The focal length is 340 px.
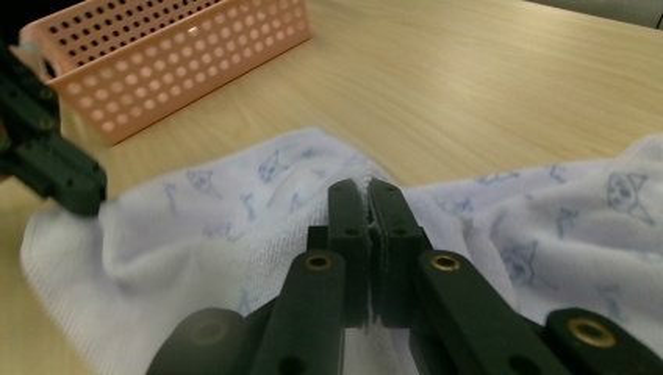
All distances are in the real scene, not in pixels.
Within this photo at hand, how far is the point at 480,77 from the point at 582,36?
0.113 metres

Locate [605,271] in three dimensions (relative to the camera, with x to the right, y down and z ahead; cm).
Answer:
(13.5, 4.1, 16.5)

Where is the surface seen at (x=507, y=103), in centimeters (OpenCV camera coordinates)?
(15.0, -7.1, 28.7)

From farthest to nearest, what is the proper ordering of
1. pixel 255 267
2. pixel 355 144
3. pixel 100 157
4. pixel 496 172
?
pixel 100 157, pixel 355 144, pixel 496 172, pixel 255 267

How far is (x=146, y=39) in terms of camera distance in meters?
0.318

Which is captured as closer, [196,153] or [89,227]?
[89,227]

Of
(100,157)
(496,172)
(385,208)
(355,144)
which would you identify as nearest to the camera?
(385,208)

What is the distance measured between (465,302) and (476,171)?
0.210 metres

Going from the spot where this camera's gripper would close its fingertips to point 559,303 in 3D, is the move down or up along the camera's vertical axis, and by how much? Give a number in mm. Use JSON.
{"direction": "down", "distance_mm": 53}

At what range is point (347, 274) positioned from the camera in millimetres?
79

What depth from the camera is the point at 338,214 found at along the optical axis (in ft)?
0.290

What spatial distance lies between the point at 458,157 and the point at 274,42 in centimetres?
26.0

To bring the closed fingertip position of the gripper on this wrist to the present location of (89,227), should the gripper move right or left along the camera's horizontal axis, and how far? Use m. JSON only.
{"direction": "left", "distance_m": 0.140}

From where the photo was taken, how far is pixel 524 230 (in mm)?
186

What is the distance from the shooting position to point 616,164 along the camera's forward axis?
187 millimetres

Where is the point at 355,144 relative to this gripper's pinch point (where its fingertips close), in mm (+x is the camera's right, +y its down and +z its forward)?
(12, -43, 177)

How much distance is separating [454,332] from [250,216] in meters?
0.201

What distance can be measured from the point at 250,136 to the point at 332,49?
0.159 meters

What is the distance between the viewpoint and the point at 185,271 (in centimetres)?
16.8

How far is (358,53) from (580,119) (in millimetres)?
225

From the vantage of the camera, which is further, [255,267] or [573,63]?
[573,63]

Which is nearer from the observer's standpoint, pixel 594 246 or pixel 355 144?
pixel 594 246

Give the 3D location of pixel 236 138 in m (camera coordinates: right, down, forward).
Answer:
(-0.090, -0.047, 0.327)

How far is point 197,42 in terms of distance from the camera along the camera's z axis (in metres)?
0.348

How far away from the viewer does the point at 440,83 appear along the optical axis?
321 millimetres

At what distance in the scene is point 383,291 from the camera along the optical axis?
3.16 inches

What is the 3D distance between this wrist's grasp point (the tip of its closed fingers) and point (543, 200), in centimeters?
13.4
